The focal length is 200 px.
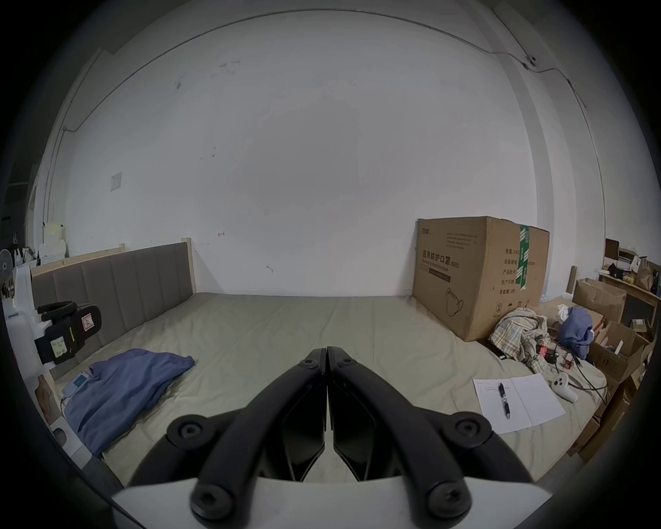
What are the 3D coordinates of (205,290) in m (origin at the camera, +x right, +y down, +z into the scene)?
(-0.884, 0.180, 1.197)

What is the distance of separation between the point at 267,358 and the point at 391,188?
109.4 cm

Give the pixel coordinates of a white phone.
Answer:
[75,382]

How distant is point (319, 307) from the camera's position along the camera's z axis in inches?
39.63

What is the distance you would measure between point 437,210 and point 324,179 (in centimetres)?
73.9

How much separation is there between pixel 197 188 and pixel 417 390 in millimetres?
1572

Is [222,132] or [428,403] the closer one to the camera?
[428,403]

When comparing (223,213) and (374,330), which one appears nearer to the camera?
(374,330)

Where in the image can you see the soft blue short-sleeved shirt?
[121, 386]

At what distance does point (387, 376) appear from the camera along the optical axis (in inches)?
19.44

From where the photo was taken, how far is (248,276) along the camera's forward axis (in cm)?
118.4

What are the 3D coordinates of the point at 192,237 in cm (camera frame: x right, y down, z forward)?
(-95.2, -18.8, 113.0)

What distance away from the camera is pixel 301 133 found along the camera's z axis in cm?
102.2

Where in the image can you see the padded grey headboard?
[118, 286]

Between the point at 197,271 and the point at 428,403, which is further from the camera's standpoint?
the point at 197,271

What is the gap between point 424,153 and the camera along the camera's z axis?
3.393 ft

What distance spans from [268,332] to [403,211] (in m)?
1.00

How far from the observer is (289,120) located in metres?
1.00

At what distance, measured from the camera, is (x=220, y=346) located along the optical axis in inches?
23.64

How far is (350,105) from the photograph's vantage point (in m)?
0.98
